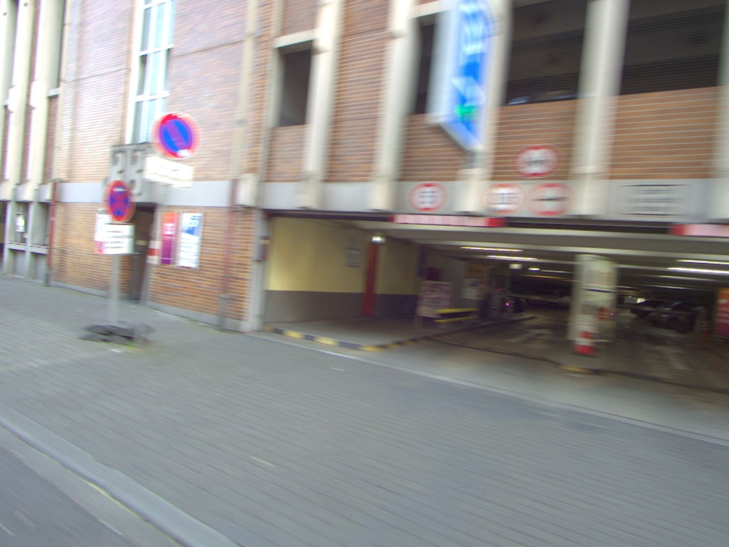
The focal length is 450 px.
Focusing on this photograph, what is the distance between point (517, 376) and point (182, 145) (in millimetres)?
5751

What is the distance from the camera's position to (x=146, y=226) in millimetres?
10413

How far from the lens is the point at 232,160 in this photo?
819 centimetres

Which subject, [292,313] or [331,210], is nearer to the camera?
[331,210]

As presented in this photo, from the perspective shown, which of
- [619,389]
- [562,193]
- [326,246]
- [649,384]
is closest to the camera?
[562,193]

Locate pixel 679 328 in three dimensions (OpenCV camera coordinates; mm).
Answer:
(14710, 2507, 21663)

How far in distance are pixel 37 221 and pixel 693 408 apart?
14.7 meters

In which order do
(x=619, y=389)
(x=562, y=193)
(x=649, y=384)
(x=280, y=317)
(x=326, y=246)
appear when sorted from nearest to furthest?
1. (x=562, y=193)
2. (x=619, y=389)
3. (x=649, y=384)
4. (x=280, y=317)
5. (x=326, y=246)

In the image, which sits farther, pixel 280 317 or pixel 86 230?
pixel 86 230

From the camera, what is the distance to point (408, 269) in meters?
14.4

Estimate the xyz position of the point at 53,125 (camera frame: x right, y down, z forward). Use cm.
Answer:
(-834, -381, 1178)

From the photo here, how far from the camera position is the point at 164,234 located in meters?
8.95

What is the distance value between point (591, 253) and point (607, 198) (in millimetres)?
5255

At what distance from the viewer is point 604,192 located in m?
5.34

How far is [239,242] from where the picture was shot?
7.98 m

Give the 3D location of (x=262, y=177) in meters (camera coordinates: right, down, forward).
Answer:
(-1.81, -1.63, 7.91)

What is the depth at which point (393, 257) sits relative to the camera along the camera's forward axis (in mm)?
13312

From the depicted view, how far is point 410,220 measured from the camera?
6395mm

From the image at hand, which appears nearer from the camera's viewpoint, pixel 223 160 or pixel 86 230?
pixel 223 160

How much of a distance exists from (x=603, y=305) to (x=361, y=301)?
560 cm

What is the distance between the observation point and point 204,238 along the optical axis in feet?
27.6

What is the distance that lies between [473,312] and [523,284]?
32.8 metres

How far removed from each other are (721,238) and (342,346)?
5.06 metres
